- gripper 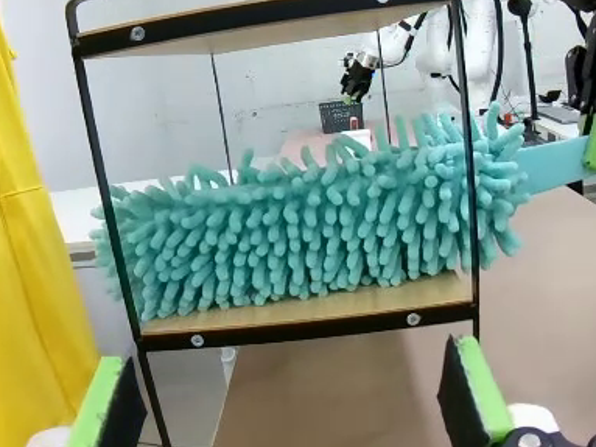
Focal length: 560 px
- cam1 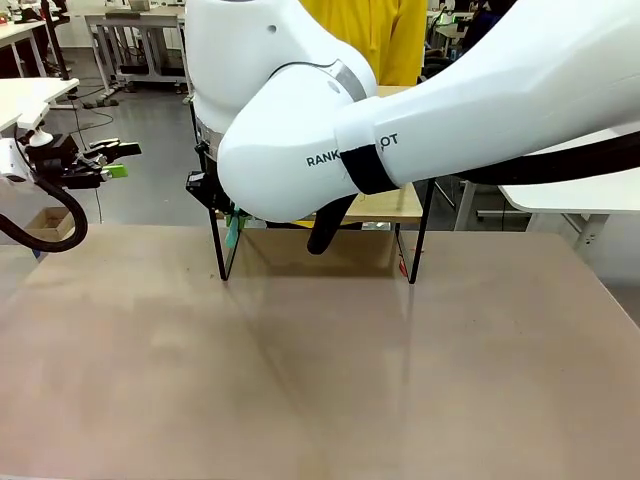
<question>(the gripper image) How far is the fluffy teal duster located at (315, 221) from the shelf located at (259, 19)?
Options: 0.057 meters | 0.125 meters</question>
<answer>0.125 meters</answer>
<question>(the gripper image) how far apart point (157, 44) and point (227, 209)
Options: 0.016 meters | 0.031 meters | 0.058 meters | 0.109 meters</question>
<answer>0.109 meters</answer>
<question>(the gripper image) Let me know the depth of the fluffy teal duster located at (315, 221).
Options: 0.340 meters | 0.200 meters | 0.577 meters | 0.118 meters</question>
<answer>0.340 meters</answer>
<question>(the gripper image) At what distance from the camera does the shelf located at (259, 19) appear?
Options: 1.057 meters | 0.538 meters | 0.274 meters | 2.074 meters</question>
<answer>0.274 meters</answer>
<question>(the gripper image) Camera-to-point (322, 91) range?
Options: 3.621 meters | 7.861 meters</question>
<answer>3.621 meters</answer>
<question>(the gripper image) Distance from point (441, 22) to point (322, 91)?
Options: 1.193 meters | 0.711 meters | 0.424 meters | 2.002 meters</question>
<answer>1.193 meters</answer>
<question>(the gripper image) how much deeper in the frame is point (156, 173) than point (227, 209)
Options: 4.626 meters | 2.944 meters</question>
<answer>2.944 meters</answer>
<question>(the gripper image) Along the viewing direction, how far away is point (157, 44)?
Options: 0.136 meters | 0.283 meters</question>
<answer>0.283 meters</answer>
